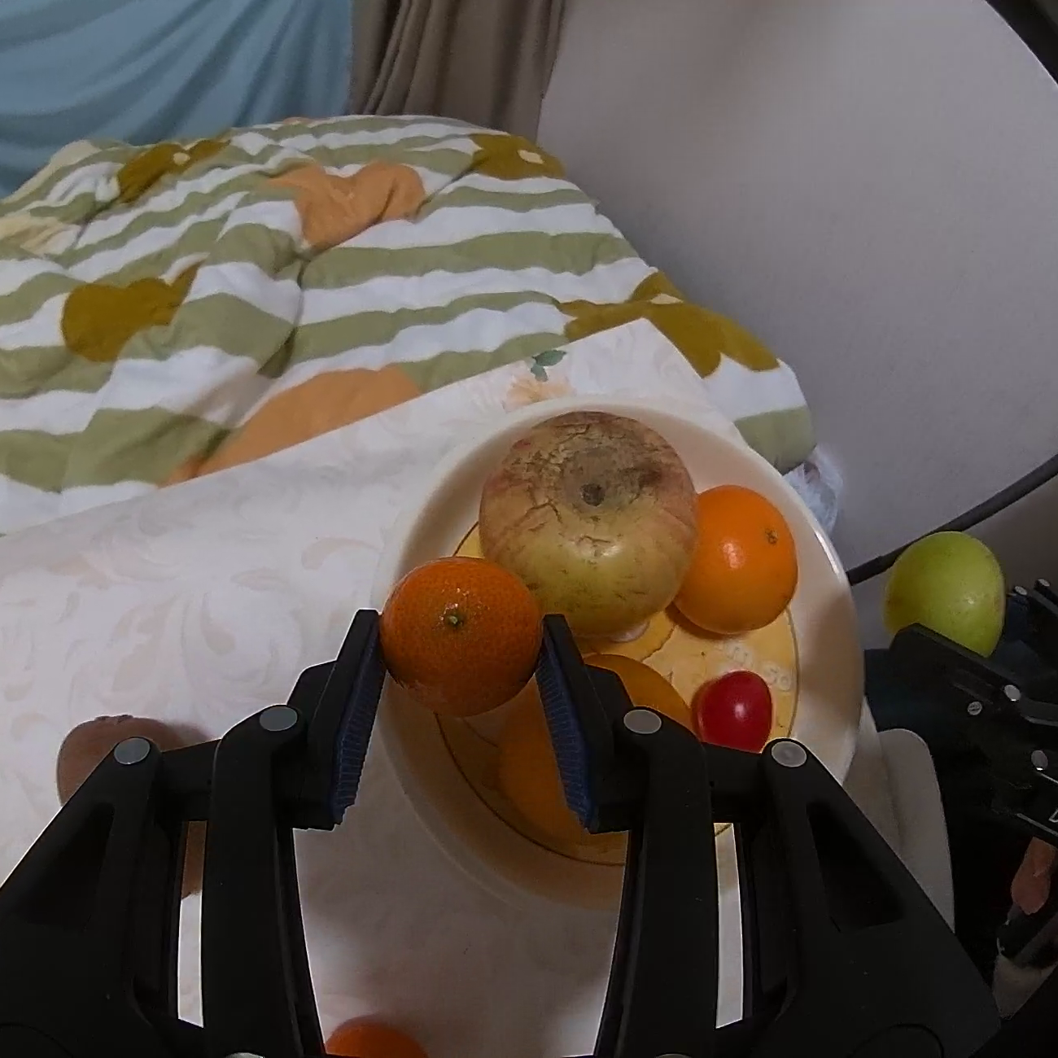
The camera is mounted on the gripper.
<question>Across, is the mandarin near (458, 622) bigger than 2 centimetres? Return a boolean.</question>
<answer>True</answer>
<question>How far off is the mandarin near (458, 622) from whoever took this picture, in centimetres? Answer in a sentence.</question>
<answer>The mandarin near (458, 622) sits 9.7 centimetres from the camera.</answer>
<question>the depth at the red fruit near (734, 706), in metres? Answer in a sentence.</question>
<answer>The camera is separated from the red fruit near (734, 706) by 0.143 metres.</answer>
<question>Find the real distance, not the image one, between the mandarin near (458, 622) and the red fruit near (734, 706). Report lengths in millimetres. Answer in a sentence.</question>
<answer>The mandarin near (458, 622) and the red fruit near (734, 706) sit about 115 millimetres from each other.</answer>
